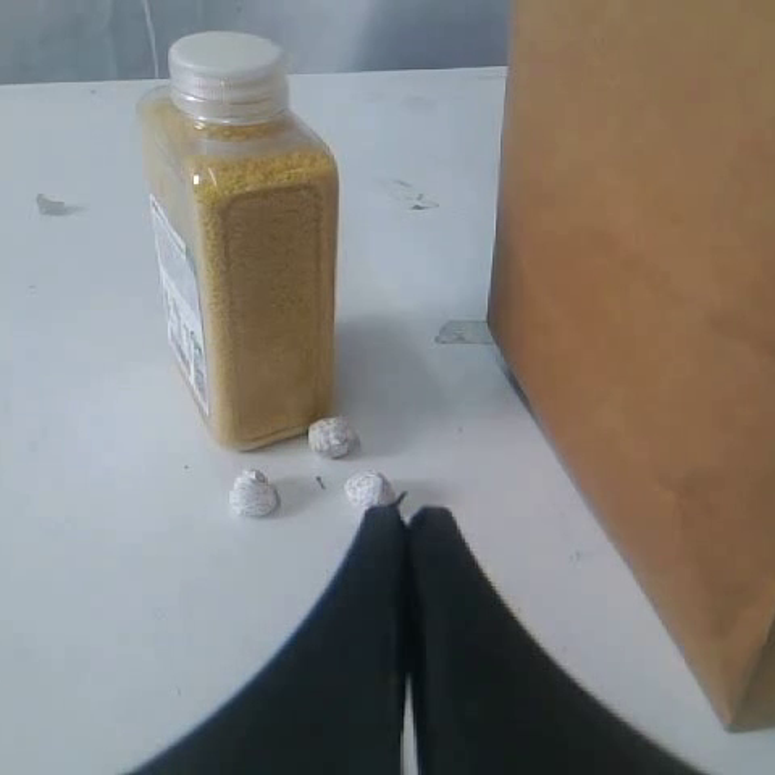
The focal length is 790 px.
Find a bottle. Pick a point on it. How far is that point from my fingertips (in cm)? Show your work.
Where the fingertips would meet: at (410, 563), depth ≈ 12.0 cm
Bottle: at (242, 242), depth ≈ 27.3 cm
Forward = object depth - fingertip depth = 27.3 - 12.0 = 15.3 cm
Right of the fingertips ≈ -5.5 cm
Down from the fingertips ≈ -6.9 cm
Straight-line distance = √(forward² + right² + down²) = √(15.3² + (-5.5)² + (-6.9)²) = 17.7 cm
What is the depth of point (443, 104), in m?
0.670
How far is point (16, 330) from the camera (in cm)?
38.8
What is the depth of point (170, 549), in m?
0.292
